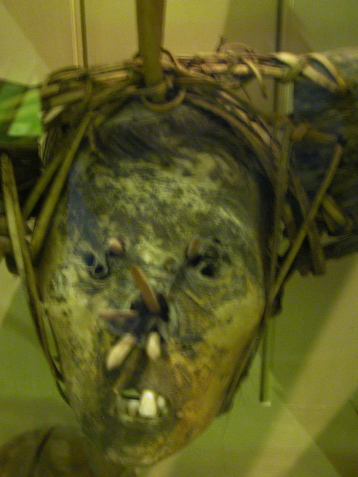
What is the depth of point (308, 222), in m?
0.648
